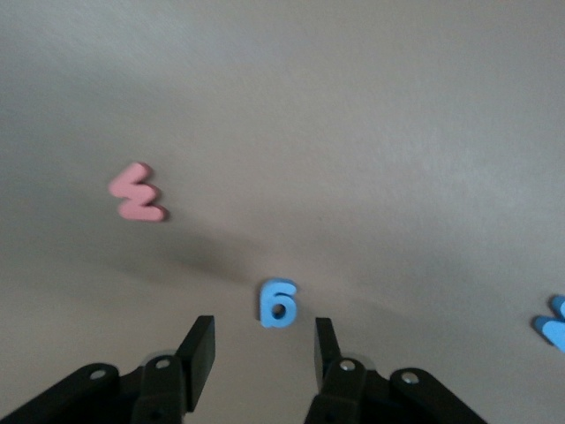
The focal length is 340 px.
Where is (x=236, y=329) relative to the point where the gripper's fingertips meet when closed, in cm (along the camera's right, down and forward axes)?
(-2.3, 1.6, 7.1)

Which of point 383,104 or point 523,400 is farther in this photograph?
point 523,400

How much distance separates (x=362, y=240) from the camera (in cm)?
22.6

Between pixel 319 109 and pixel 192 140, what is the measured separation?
0.256 ft

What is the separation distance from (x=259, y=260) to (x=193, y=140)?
0.281 ft

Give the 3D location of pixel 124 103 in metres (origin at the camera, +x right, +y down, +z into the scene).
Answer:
(-0.093, -0.065, 0.197)

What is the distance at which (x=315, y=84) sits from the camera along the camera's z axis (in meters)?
0.201

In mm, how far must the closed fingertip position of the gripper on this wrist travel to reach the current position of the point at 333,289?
81

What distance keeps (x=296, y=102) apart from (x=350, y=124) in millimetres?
35

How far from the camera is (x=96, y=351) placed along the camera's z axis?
0.232 metres

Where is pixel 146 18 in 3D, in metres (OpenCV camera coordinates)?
(-0.077, -0.109, 0.188)

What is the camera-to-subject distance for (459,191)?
0.727 ft

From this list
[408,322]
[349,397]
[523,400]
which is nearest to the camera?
[349,397]

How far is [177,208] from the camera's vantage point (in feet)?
0.701

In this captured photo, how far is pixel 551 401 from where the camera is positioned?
26.5 centimetres

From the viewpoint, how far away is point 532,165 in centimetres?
22.1

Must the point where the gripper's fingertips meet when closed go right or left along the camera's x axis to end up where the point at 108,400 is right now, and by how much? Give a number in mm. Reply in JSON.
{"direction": "left", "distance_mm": 45}

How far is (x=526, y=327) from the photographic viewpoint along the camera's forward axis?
249 mm

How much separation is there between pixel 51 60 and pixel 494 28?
0.255 m

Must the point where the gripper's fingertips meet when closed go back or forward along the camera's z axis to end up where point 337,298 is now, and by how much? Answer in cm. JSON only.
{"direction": "forward", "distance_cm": 7.0}

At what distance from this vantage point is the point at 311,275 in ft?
0.751

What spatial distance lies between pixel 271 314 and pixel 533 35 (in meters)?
0.233

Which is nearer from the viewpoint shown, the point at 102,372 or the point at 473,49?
the point at 102,372

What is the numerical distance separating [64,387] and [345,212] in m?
0.167

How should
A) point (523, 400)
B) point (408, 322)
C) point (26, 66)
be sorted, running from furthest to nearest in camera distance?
point (523, 400) → point (408, 322) → point (26, 66)

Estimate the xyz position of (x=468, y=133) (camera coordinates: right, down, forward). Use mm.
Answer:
(115, -51, 213)
